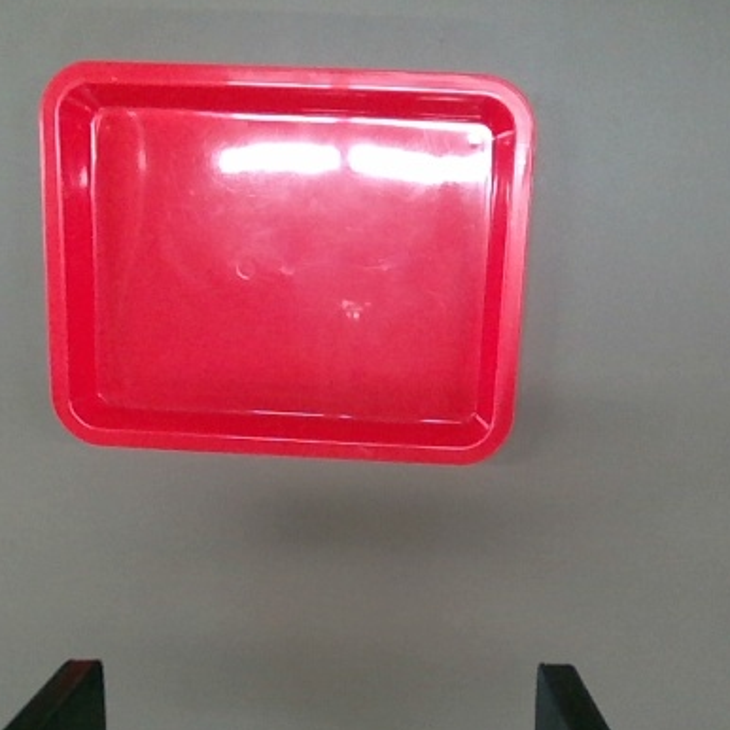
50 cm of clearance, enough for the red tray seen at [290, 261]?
Yes.
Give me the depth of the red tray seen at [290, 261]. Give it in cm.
~53.0 cm.
